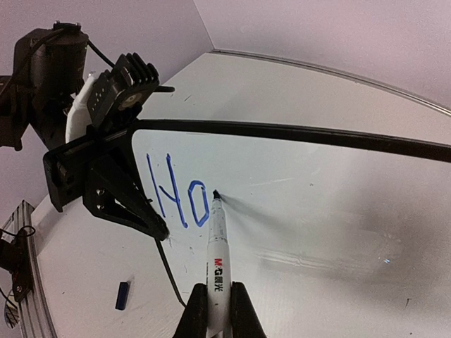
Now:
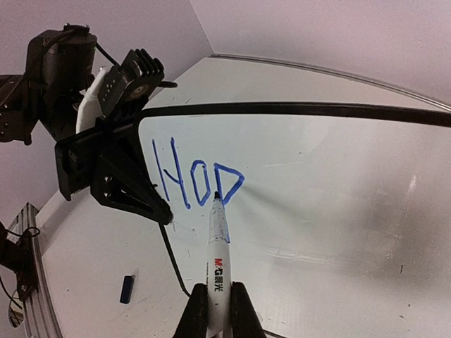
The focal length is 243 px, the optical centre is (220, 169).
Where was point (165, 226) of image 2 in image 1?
[161, 242]
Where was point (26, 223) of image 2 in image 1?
[21, 222]
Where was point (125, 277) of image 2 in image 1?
[121, 283]
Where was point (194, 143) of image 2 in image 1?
[192, 162]
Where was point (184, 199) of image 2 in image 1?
[181, 218]
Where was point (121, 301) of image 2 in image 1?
[117, 307]
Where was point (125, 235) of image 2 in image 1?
[120, 239]
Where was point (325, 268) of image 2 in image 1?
[328, 295]
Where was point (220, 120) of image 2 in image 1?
[222, 140]
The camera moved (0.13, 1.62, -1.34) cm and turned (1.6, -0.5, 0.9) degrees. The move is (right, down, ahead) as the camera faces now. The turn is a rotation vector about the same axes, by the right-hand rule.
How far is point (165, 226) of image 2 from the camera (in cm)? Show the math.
Same point in image 1: (161, 242)
Lens distortion: small
With the camera's turn undone = (161, 242) rotated by (-1.6, 0.5, -0.9) degrees = (164, 250)
Parallax in y = 250 - 226 = 24 px
Pixels from centre = 250 - 169 = 81 px
Depth = (focal length · move down - pixels from centre · move ahead) / parallax = (243 · 1.62 - 81 · (-1.34)) / 24 = (393.66 - (-108.54)) / 24 = 502.2 / 24 = 20.9 cm
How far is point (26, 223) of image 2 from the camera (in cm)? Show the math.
Same point in image 1: (21, 222)
Lens distortion: too large to triangulate
Depth by eye ≈ 50.9 cm
